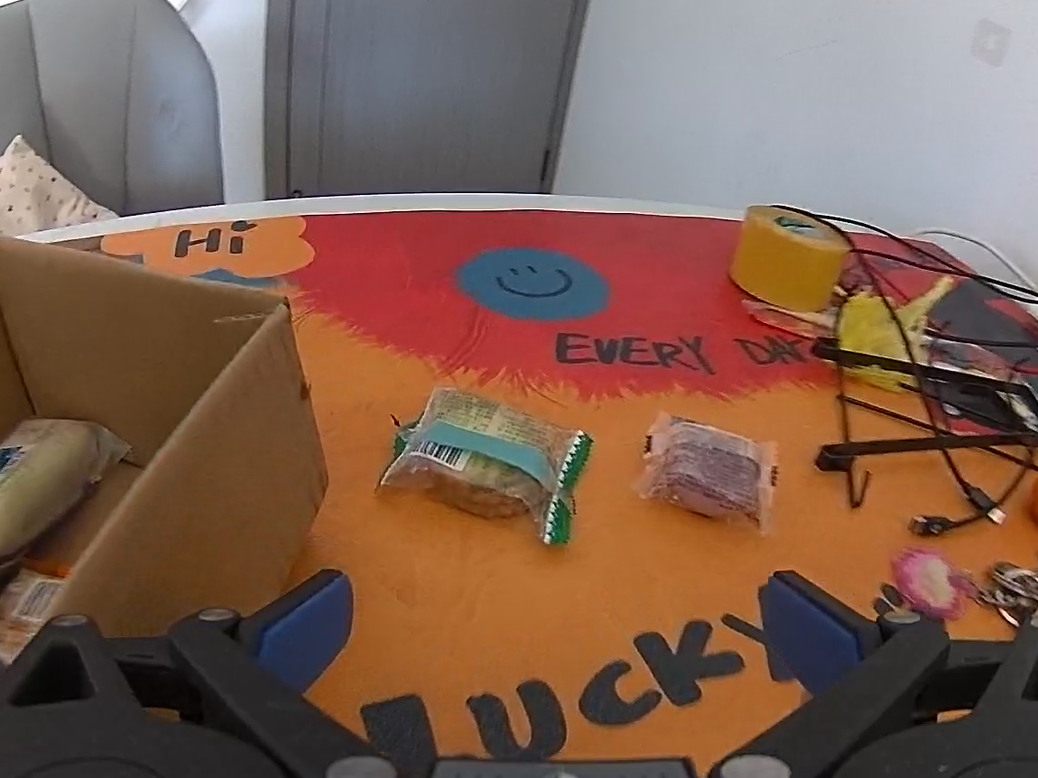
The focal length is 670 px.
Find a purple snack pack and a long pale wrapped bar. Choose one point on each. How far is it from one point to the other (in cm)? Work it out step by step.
Purple snack pack: pixel (705, 472), depth: about 26.7 cm
Long pale wrapped bar: pixel (17, 481), depth: about 16.6 cm
Gap across the image: about 23.6 cm
Depth gap = 26.7 - 16.6 = 10.1 cm
Straight-line distance = sqrt(gap across the image^2 + depth gap^2) = sqrt(23.6^2 + 10.1^2) = 25.7 cm
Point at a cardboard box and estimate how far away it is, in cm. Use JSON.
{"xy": [241, 438], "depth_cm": 15.6}
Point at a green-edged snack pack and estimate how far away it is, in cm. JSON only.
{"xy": [486, 459], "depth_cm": 25.4}
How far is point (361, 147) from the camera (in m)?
1.70
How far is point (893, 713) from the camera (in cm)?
7.1
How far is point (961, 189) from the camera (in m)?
0.66
